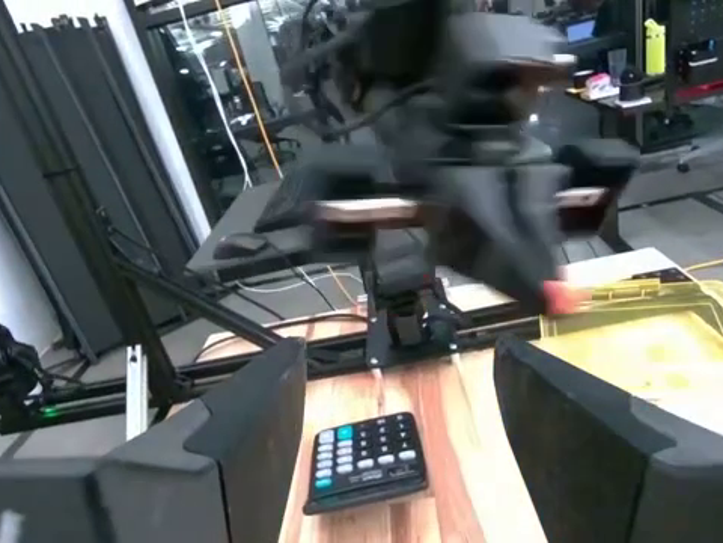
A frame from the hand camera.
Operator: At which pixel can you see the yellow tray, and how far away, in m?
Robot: (652, 355), 0.56 metres
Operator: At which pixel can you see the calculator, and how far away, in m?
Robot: (365, 454), 0.50 metres
